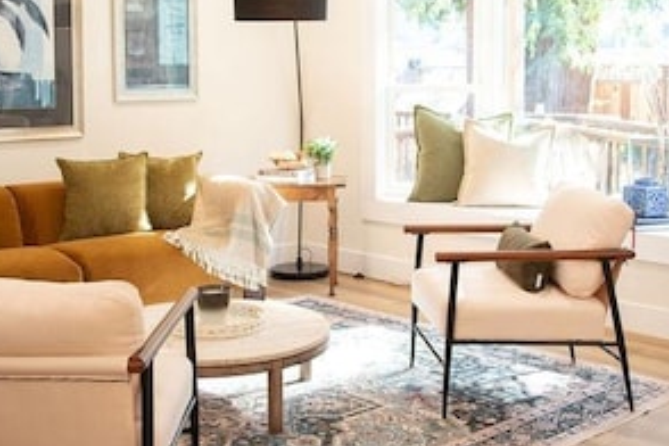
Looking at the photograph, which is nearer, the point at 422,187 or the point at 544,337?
the point at 544,337

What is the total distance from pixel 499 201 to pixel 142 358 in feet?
12.6

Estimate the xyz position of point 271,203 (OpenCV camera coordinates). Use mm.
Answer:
(-331, -104, 5489)

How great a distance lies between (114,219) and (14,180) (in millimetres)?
768

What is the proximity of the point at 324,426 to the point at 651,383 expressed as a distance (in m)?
1.50

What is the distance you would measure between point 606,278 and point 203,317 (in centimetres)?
155

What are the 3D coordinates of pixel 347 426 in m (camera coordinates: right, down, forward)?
(0.05, 0.76, 3.91)

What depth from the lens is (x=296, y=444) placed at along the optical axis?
12.2 feet

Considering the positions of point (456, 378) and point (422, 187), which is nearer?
point (456, 378)

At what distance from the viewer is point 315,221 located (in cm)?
705

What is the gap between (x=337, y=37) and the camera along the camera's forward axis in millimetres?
6748

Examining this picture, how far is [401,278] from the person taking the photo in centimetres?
650

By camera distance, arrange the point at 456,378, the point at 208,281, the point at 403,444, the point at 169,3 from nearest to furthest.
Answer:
the point at 403,444 < the point at 456,378 < the point at 208,281 < the point at 169,3

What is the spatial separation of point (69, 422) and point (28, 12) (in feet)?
11.9

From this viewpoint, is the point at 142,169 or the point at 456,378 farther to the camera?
the point at 142,169

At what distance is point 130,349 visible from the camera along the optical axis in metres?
2.55

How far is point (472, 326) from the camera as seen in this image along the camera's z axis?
13.1 feet

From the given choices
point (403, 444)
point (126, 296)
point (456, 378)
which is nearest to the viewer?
point (126, 296)

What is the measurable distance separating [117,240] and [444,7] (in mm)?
2630

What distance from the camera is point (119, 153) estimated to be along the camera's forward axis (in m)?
5.92

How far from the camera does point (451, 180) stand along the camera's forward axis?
6.27m

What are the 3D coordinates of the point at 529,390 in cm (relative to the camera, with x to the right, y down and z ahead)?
(81, 69, 432)

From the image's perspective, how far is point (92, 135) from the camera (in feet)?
19.8
